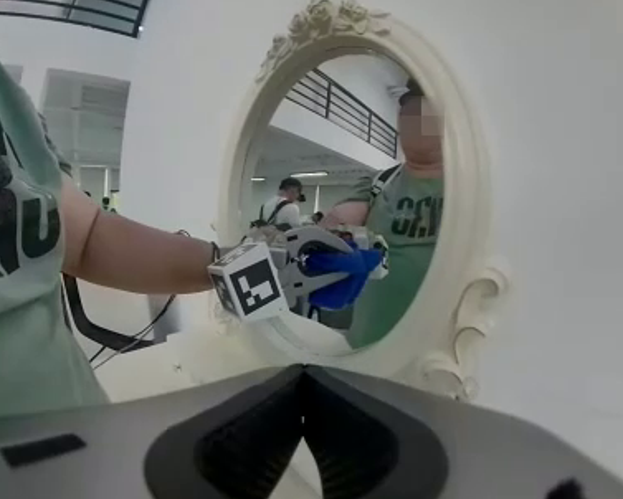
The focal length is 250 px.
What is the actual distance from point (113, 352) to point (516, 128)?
45.16 inches

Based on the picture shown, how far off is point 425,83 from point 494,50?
9.7cm

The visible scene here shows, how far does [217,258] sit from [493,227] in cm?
35.0

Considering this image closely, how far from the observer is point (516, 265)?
0.744ft

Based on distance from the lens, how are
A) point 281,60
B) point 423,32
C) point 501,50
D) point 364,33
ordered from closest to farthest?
point 501,50 < point 423,32 < point 364,33 < point 281,60

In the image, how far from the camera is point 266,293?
0.283 meters

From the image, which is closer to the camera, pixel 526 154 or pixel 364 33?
pixel 526 154

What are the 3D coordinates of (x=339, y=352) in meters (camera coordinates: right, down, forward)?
(0.050, 0.183, 0.425)

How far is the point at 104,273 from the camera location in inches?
11.58

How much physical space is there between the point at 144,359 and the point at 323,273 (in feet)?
2.022

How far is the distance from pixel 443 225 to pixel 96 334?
0.993 meters

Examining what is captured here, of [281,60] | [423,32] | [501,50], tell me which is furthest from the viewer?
[281,60]

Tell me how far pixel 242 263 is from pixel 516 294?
0.301m

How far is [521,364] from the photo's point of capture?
0.222 metres

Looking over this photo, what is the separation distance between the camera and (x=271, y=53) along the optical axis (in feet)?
1.367

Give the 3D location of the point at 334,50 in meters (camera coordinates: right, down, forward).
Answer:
(0.044, -0.361, 0.379)

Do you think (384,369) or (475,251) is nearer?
(475,251)

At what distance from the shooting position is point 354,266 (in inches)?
14.15

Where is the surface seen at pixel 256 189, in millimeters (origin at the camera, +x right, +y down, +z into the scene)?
(-133, -147, 588)

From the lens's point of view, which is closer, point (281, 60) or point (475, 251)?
point (475, 251)

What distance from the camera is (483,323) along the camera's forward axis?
0.250 m

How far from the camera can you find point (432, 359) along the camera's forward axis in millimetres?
291

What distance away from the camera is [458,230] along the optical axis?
0.855 ft
